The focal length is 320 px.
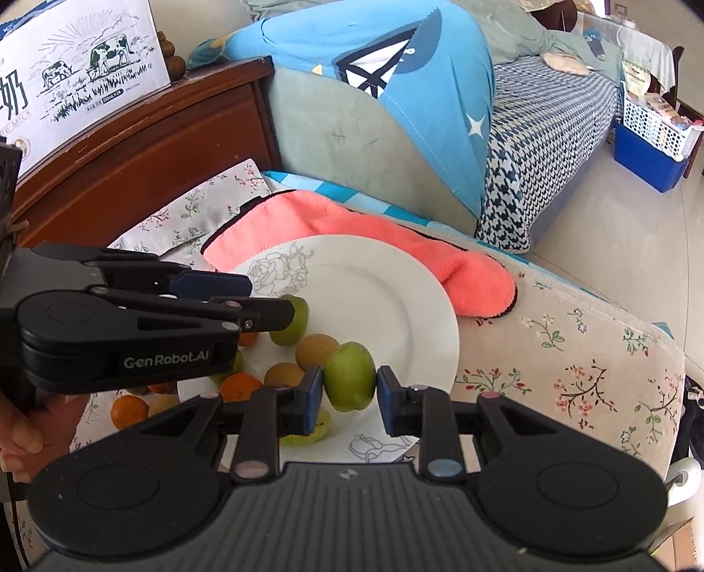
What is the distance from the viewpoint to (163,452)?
55 millimetres

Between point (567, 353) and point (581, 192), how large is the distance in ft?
3.588

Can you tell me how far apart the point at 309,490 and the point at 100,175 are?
0.413 m

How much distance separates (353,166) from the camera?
38.2 centimetres

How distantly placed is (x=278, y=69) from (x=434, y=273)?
355 millimetres

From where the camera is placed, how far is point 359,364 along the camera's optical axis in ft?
0.449

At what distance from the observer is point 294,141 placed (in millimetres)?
435

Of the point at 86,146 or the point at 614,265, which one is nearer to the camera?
the point at 86,146

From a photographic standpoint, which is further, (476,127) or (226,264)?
(226,264)

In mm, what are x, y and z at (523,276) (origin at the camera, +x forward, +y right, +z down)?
(262, 157, -18)

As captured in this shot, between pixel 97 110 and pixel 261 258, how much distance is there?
1.033 ft

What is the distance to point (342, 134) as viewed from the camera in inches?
14.14

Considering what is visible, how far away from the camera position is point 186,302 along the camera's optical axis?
12.4 centimetres

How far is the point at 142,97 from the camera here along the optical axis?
31.1 centimetres

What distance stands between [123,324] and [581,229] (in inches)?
42.77

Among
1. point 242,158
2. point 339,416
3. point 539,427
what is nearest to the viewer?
point 539,427

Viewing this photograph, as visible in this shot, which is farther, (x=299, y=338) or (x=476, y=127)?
(x=476, y=127)

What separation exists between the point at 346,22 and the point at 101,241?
0.381 meters

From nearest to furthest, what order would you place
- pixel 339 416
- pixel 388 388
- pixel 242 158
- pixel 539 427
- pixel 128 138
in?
pixel 539 427 → pixel 388 388 → pixel 339 416 → pixel 128 138 → pixel 242 158

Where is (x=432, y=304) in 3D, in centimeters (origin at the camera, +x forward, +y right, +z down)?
(22.4, 6.0, 0.6)

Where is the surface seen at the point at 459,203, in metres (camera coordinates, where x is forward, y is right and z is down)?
(0.316, 0.116, -0.095)

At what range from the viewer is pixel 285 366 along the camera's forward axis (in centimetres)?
19.5

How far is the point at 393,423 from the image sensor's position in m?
0.096
